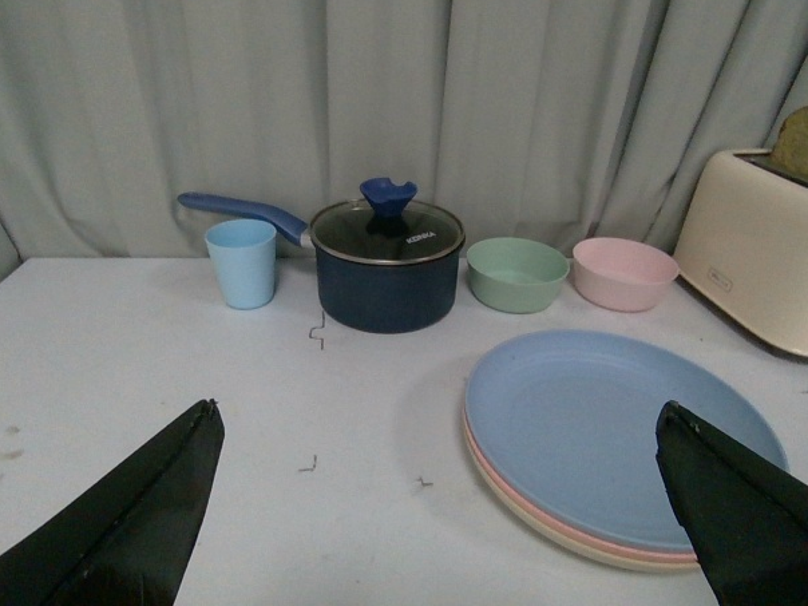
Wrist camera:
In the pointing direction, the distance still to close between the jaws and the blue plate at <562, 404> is 272 millimeters.
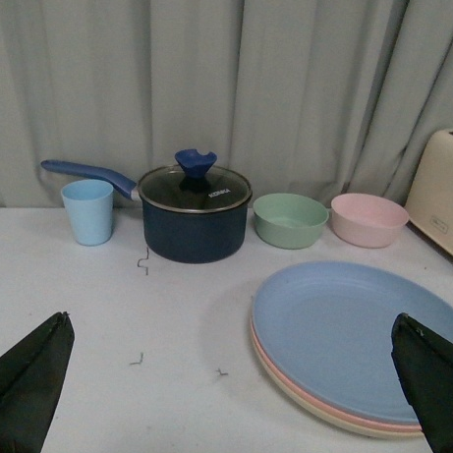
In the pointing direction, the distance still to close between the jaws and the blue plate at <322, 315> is 272 millimeters.
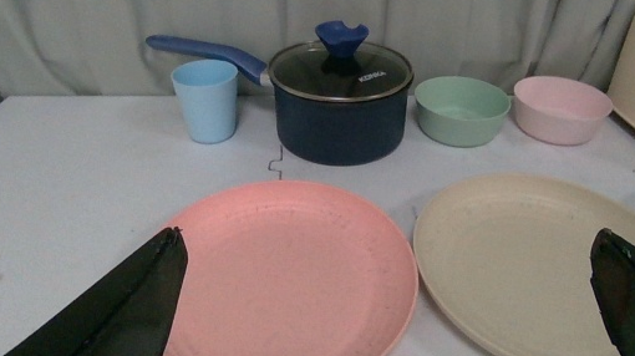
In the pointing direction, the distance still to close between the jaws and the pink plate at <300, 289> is 214 millimeters.
